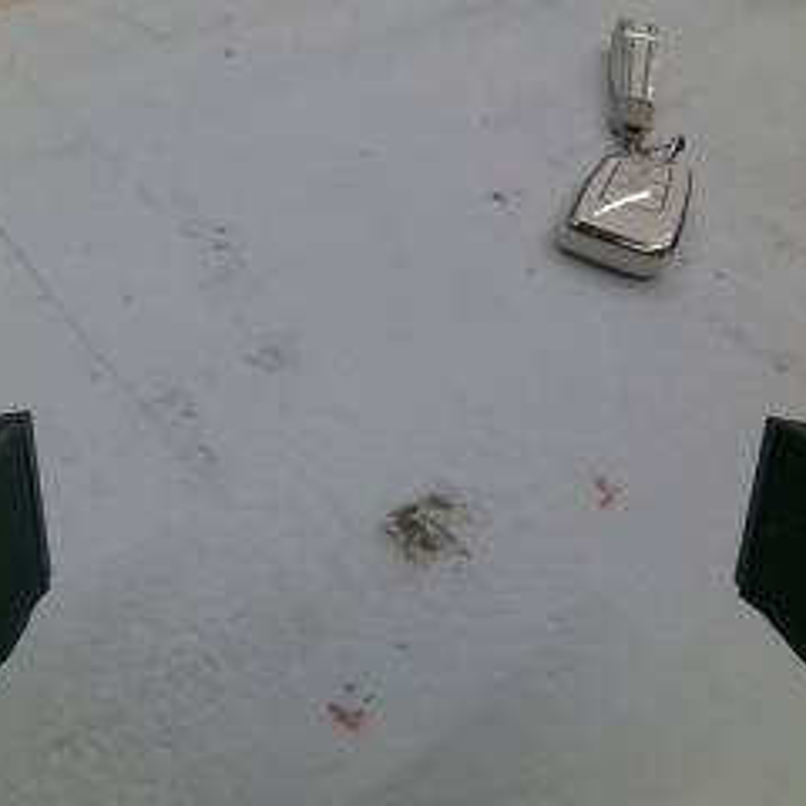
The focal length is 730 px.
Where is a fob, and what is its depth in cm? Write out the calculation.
Pixel: (622, 226)
Opposite edges: (581, 195), (679, 228)
Apparent size = sqrt((679 - 581)^2 + (228 - 195)^2) = 103 px
Physical size ≈ 3.7 cm
Depth = focal length * physical size / apparent size = 730 * 3.7 / 103 = 26.2 cm
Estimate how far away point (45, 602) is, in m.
0.177
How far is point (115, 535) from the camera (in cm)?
19.0
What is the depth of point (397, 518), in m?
0.200
